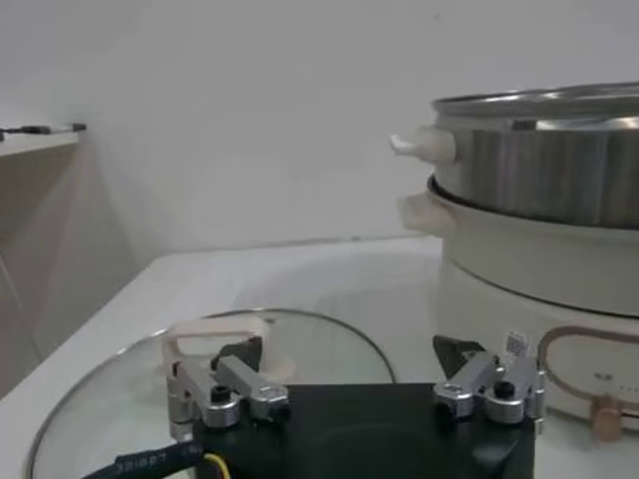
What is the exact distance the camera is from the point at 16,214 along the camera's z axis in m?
0.72

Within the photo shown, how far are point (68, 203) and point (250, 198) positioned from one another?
307 mm

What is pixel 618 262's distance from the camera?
9.79 inches

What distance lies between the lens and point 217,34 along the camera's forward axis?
2.036 ft

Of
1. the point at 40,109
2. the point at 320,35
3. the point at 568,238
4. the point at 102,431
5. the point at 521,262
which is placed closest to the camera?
the point at 568,238

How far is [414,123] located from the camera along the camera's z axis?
0.64 m

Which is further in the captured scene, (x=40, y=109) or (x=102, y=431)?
(x=40, y=109)

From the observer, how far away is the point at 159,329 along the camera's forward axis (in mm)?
477

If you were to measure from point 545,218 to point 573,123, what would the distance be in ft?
0.19

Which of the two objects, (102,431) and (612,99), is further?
(102,431)

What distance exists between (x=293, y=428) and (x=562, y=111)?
0.22 metres

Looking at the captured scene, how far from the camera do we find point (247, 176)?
2.241 feet

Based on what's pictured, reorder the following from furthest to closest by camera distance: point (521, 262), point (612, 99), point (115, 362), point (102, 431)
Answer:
point (115, 362) → point (102, 431) → point (521, 262) → point (612, 99)

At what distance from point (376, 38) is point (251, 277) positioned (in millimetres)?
383

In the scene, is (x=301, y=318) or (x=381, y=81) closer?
(x=301, y=318)

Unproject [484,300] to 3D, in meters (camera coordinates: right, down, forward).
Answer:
(0.126, 0.046, 0.323)

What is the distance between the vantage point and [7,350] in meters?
0.81

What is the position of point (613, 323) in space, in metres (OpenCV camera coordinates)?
(0.184, 0.053, 0.262)

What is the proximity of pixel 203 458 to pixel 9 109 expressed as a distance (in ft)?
2.45

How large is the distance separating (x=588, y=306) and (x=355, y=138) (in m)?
0.45

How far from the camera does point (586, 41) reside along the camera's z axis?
1.943 feet

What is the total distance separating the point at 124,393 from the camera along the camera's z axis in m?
0.37

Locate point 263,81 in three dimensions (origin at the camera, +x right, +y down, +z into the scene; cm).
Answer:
(-8.3, -23.4, 63.7)
